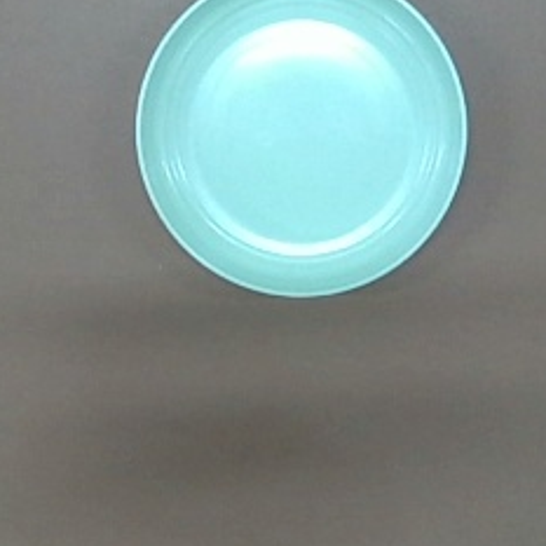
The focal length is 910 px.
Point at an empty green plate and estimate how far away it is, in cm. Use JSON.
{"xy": [301, 127], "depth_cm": 56.1}
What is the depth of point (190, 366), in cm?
59.9
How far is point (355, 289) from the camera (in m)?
0.585
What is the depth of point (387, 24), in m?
0.539
